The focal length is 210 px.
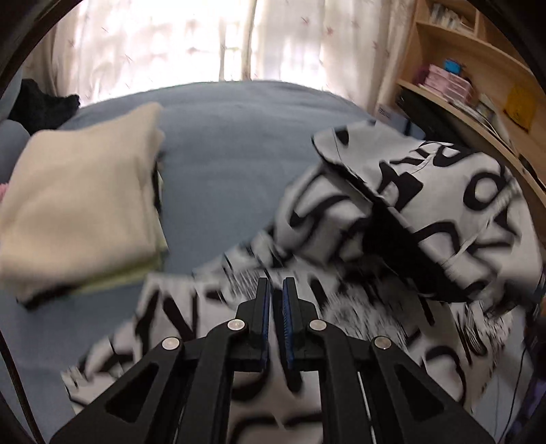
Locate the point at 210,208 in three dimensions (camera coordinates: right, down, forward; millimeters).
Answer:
(-85, -32, 285)

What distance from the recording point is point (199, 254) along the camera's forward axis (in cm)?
23.5

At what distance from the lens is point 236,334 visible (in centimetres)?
7.3

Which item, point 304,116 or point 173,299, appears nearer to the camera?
point 173,299

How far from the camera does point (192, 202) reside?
28.7cm

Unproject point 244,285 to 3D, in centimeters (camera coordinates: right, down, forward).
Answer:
(-2.7, 5.4, 20.7)

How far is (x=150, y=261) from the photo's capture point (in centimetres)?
19.0

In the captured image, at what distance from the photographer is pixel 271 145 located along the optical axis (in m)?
0.408

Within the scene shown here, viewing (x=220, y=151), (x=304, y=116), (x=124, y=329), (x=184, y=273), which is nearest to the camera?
(x=124, y=329)

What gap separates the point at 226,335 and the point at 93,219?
19.9 centimetres

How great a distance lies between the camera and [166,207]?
0.898 feet

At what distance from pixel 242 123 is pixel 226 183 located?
0.741 ft

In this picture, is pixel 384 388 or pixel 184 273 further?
pixel 184 273

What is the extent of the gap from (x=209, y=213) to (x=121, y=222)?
0.415ft

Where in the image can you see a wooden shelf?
(461, 79)

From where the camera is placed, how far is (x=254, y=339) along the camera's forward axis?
73 mm

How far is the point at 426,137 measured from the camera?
0.710 m

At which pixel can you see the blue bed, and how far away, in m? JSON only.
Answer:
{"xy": [222, 137], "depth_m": 0.406}

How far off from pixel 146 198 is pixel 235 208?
12.9 cm
